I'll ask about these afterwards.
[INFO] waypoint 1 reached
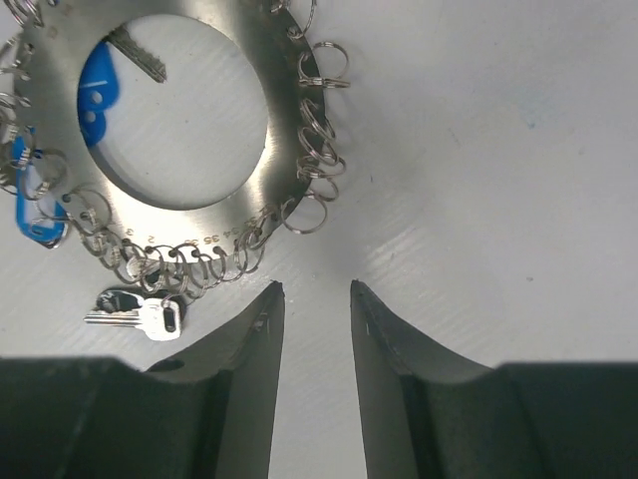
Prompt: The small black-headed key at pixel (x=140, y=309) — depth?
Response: The camera is separated from the small black-headed key at pixel (x=140, y=309) by 20.9 centimetres.

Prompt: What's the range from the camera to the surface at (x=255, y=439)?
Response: Measured from the camera, the surface at (x=255, y=439) is 7.6 centimetres away.

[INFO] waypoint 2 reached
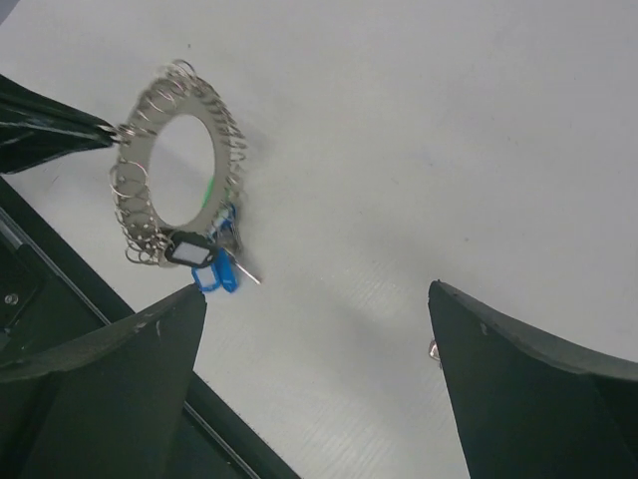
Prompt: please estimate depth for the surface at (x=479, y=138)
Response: The surface at (x=479, y=138) has a depth from the camera of 36.3 centimetres.

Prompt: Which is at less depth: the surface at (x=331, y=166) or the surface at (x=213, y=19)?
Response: From the camera's viewpoint, the closer of the surface at (x=331, y=166) and the surface at (x=213, y=19) is the surface at (x=331, y=166).

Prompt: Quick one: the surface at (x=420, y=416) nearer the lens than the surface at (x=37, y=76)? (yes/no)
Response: yes

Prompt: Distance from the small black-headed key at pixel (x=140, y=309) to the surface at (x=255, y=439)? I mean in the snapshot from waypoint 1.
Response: From the surface at (x=255, y=439) to the small black-headed key at pixel (x=140, y=309) it is 15.8 centimetres.

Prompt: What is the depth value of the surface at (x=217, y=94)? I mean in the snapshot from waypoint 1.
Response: From the lens, the surface at (x=217, y=94) is about 18.1 centimetres away.

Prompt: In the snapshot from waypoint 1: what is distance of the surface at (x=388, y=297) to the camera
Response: The estimated depth of the surface at (x=388, y=297) from the camera is 20.9 centimetres.

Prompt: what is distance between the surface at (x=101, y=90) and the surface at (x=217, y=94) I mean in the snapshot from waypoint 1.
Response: The 3D distance between the surface at (x=101, y=90) and the surface at (x=217, y=94) comes to 5.4 centimetres.

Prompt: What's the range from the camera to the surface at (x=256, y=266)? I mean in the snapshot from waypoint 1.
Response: The distance from the camera to the surface at (x=256, y=266) is 20.4 centimetres.

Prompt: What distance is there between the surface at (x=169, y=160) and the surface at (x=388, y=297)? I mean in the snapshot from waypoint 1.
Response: As the crow flies, the surface at (x=169, y=160) to the surface at (x=388, y=297) is 13.2 centimetres.

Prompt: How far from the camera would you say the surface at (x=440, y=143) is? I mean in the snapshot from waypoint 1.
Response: In camera coordinates, the surface at (x=440, y=143) has a depth of 18.8 centimetres.

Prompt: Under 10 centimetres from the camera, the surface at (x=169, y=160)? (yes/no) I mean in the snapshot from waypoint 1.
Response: no

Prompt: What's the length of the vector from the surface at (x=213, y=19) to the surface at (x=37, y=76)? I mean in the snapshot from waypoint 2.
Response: The segment joining the surface at (x=213, y=19) and the surface at (x=37, y=76) has a length of 25.7 centimetres.

